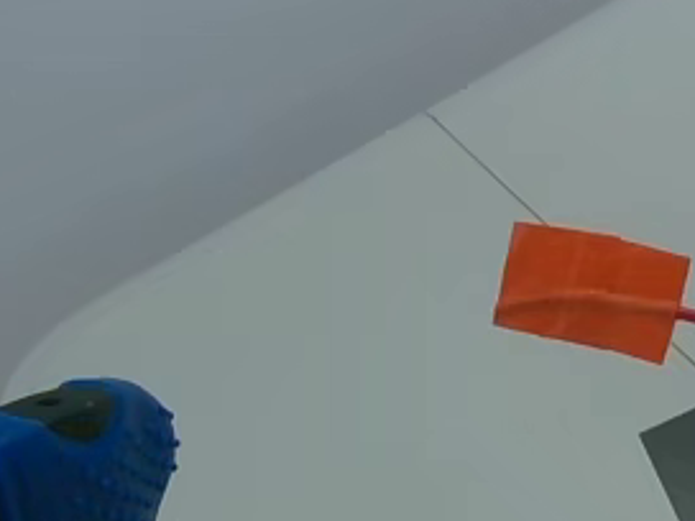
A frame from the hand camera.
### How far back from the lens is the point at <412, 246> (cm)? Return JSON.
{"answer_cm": 48.8}

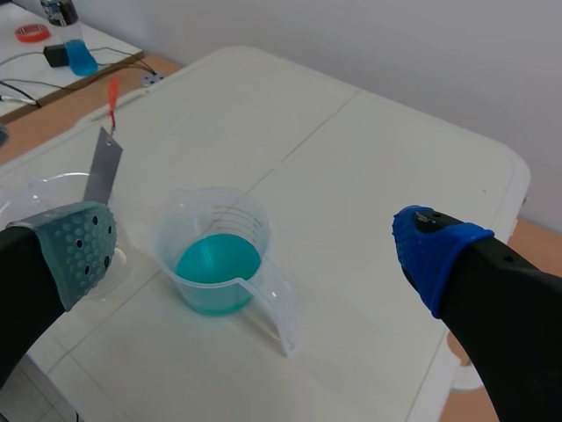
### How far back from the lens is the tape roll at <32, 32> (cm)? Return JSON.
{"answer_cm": 104.9}

